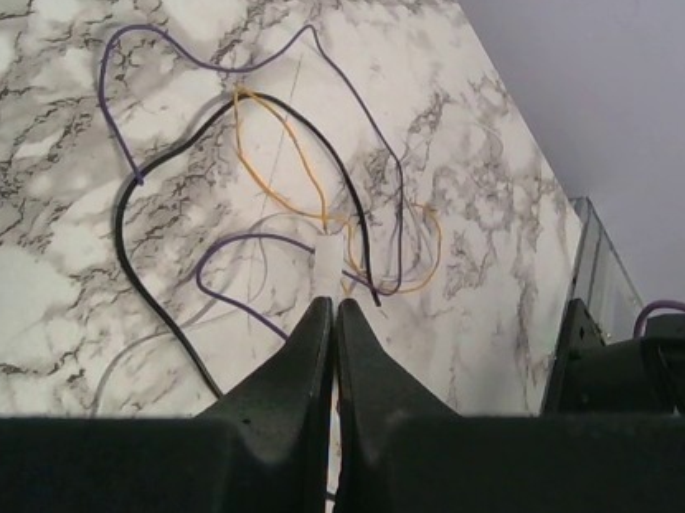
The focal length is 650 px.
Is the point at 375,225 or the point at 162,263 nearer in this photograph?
the point at 162,263

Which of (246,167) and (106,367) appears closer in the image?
(106,367)

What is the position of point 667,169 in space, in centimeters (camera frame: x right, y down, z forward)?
(36.8, -9.9, 72.4)

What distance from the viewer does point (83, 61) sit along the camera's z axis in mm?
251

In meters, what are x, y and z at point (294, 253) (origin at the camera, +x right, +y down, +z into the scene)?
(-0.023, -0.002, 0.312)

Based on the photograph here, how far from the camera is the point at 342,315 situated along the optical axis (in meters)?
0.13

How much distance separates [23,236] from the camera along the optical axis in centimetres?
20.9

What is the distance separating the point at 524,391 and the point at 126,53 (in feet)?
1.11

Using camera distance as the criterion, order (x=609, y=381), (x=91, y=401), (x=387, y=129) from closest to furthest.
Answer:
(x=91, y=401), (x=387, y=129), (x=609, y=381)

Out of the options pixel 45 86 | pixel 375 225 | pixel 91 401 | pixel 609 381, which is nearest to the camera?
pixel 91 401

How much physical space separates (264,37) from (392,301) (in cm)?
16.3

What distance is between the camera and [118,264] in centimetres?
23.3

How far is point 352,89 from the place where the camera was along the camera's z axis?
41.2 centimetres

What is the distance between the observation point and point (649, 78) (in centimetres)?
68.6

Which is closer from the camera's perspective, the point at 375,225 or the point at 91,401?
the point at 91,401

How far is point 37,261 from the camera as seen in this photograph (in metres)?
0.21

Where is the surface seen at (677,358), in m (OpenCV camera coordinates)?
(0.228, 0.069, 0.440)

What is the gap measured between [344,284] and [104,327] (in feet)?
0.46

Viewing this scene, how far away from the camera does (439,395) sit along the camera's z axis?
1.211 feet

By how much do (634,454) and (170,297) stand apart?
0.23 m

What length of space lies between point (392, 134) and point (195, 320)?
0.23 m

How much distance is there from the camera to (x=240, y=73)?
32.7 cm

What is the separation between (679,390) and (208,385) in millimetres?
345
